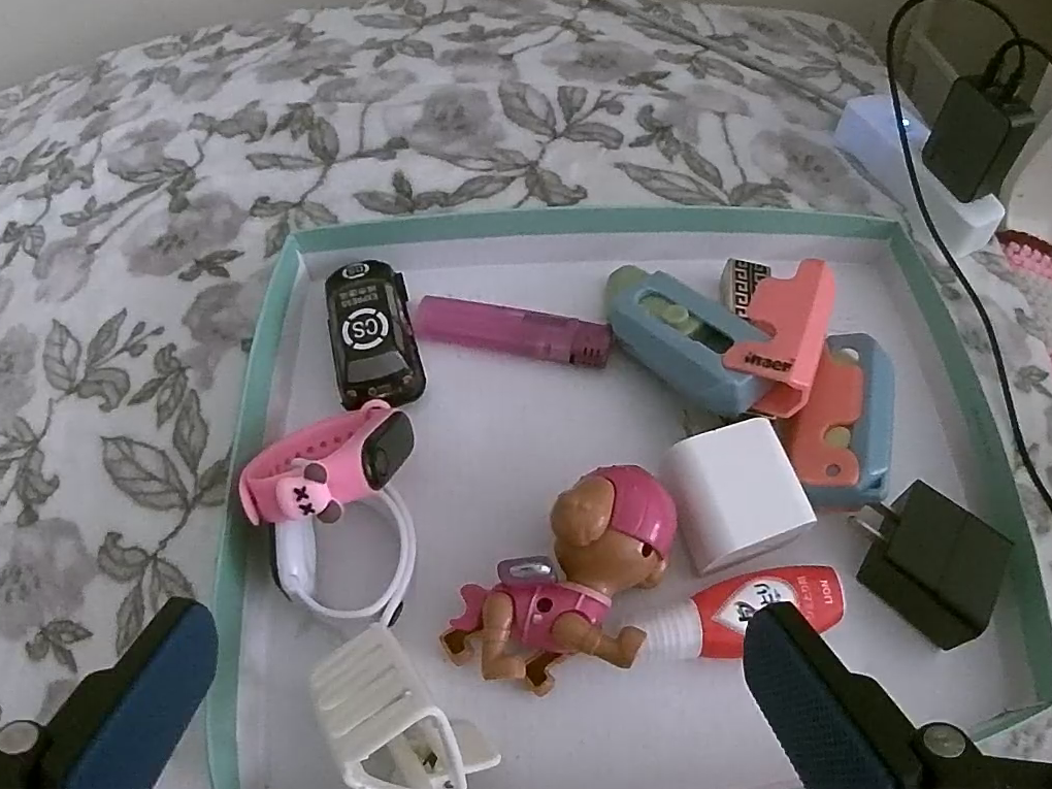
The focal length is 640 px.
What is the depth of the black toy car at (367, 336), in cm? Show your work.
True size ≈ 3.1 cm
Endpoints: (331, 345), (411, 326)
Size in the image = √((411 - 331)² + (345 - 326)²) = 82 px
Distance = focal length · true size / size in the image = 640 · 3.1 / 82 = 24.2 cm
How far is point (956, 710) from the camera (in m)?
0.17
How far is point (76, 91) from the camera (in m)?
0.44
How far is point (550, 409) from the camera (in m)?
0.24
